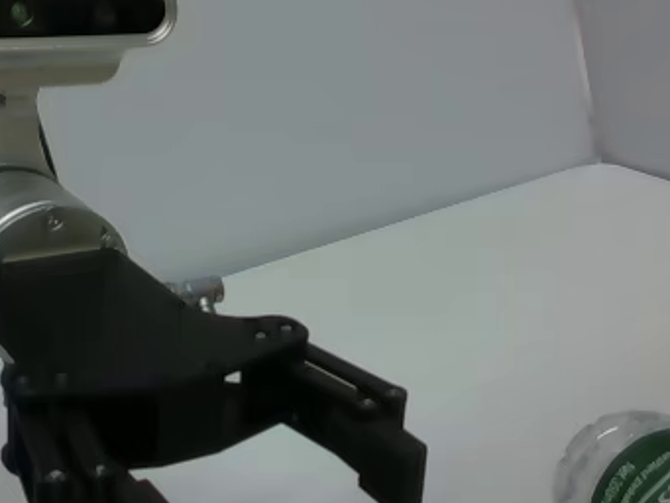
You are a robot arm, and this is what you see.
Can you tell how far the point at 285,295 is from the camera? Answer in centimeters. It's about 79.7 centimeters away.
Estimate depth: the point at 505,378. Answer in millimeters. I'd say 616 millimeters.
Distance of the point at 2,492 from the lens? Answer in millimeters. It's roughly 610 millimeters from the lens.
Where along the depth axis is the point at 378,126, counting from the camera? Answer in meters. Close to 0.879 meters.
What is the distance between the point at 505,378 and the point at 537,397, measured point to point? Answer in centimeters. About 2.9 centimeters.
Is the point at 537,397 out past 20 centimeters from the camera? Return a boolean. true
